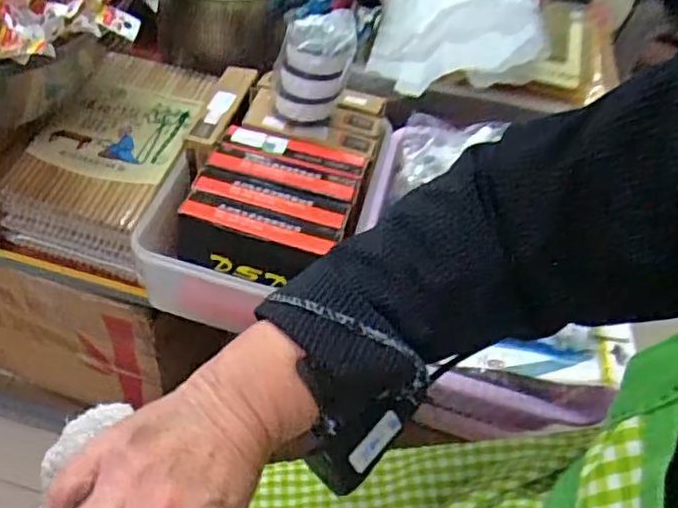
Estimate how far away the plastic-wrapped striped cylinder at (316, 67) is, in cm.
57.2
